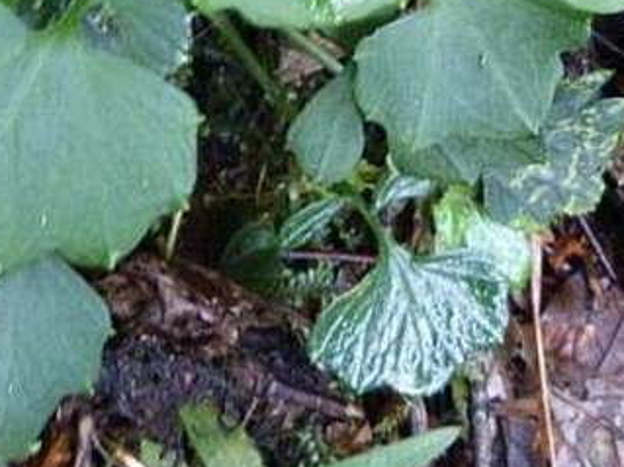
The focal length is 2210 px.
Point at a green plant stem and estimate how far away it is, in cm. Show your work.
Pixel: (253, 65)
Opposite edges: (214, 14), (294, 120)
Size in the image = sqrt((294 - 214)^2 + (120 - 14)^2) = 133 px
Physical size ≈ 2.1 cm
Depth = focal length * physical size / size in the image = 2210 * 2.1 / 133 = 34.9 cm
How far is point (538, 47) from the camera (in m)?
0.33
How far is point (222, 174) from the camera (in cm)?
37.1
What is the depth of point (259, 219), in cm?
36.8
